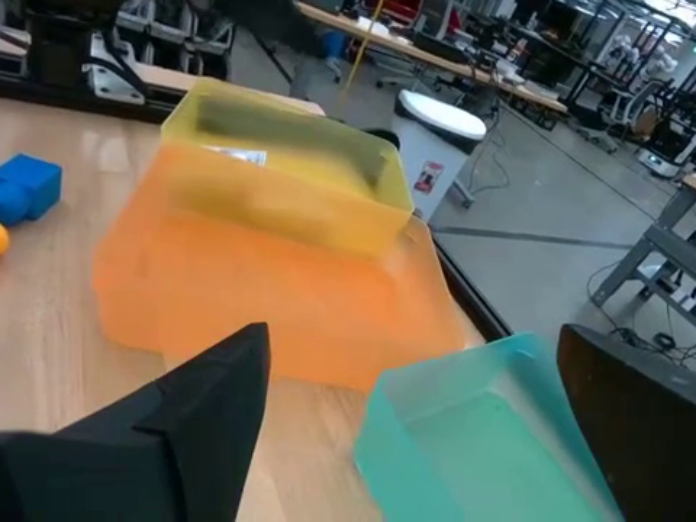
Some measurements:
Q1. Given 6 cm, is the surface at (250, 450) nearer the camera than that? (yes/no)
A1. no

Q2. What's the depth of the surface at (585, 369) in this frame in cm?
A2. 9.2

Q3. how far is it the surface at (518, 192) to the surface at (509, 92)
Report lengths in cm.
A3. 121.2

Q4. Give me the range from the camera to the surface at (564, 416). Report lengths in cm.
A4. 37.4

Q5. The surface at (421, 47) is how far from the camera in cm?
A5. 231.8

